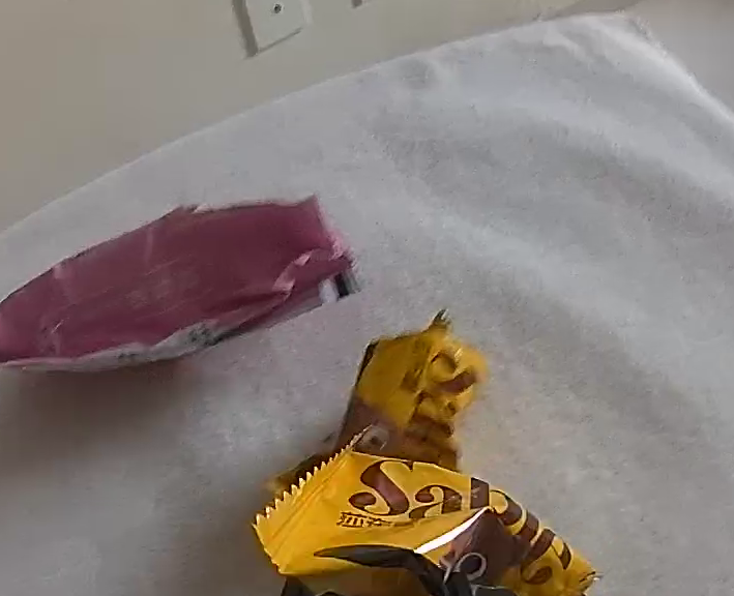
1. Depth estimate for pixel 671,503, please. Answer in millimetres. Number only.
173
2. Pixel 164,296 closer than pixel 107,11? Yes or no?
yes
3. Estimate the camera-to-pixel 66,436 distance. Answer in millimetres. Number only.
231
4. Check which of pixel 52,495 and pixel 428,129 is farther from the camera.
pixel 428,129
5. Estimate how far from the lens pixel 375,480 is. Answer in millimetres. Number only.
121
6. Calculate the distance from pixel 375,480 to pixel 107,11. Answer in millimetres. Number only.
637
